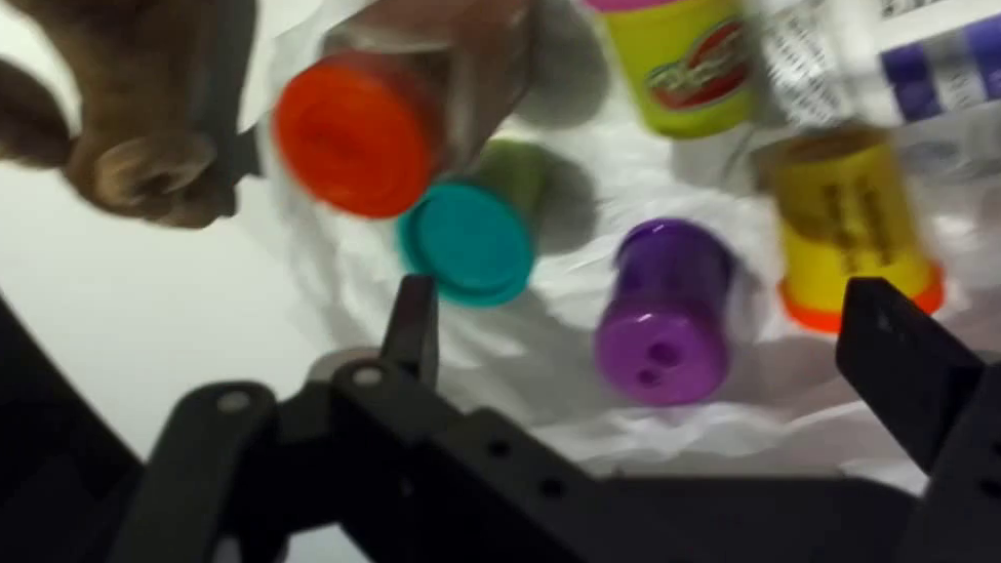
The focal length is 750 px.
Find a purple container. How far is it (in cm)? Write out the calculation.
Pixel: (663, 351)
Edges: (659, 405), (668, 218)
Apparent span = √((668 - 659)² + (405 - 218)²) = 187 px
Physical span ≈ 7.0 cm
Depth = focal length × physical span / apparent span = 750 × 7.0 / 187 = 28.1 cm
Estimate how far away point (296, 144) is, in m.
0.196
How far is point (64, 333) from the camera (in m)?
0.480
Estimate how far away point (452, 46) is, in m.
0.204
